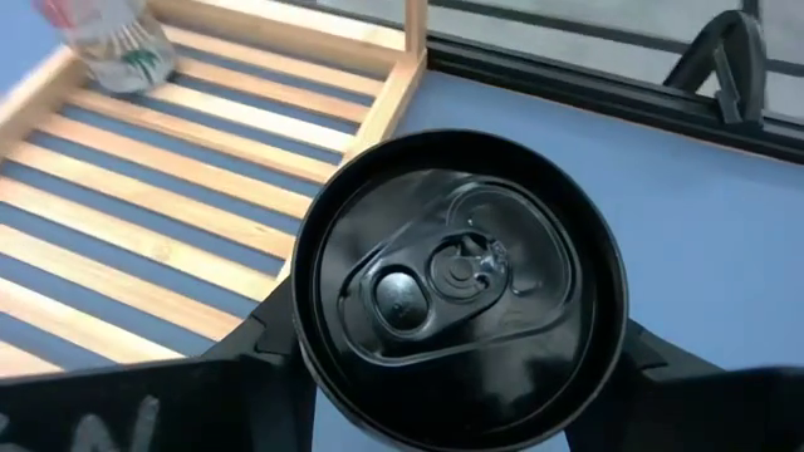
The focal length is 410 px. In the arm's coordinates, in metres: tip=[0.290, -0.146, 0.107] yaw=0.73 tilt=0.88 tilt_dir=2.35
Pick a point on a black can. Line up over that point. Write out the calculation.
Black can: at (459, 281)
Spot straight below the gripper: (449, 296)
Error right in the picture ≈ 0.000 m
Error up in the picture ≈ -0.011 m (measured parallel to the ground, though from here the point appears above the landing spot)
Picture right, in the arm's axes = (cos(yaw), sin(yaw)) = (cos(0.73), sin(0.73)) = (0.745, 0.667)
Picture up, in the arm's axes = (-sin(yaw), cos(yaw)) = (-0.667, 0.745)
Move = error right × picture right + error up × picture up = 0.000 × (0.745, 0.667) + (-0.011) × (-0.667, 0.745) = (0.007, -0.008) m
Goal = tip + move = (0.290, -0.146) + (0.007, -0.008) = (0.297, -0.154) m
Length of the move = √(0.007² + (-0.008)²) = 0.011 m
Lined up to begin with (within 0.02 m)? 0.011 < 0.02, so yes
